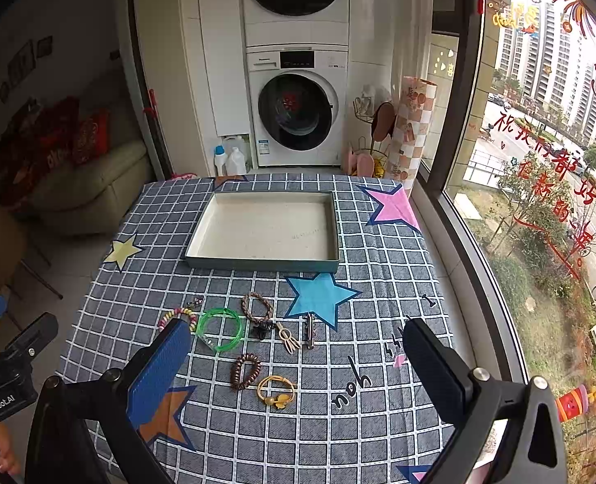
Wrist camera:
Q1. Answer this for the image: the grey checked cloth seen at (384, 265) closer to the camera than the spot at pixel (307, 46)?
A) No B) Yes
A1. B) Yes

Q2. I need to know: is the spot at pixel (373, 232) over 80 cm from the camera?
A) Yes B) No
A2. B) No

Q3. What's the camera's distance to the spot at pixel (168, 184)?
A) 67.9 cm B) 115.3 cm
A3. A) 67.9 cm

Q4. From where this photo was taken, how far away is the spot at pixel (377, 68)?
A) 192.8 cm B) 125.5 cm
A4. B) 125.5 cm

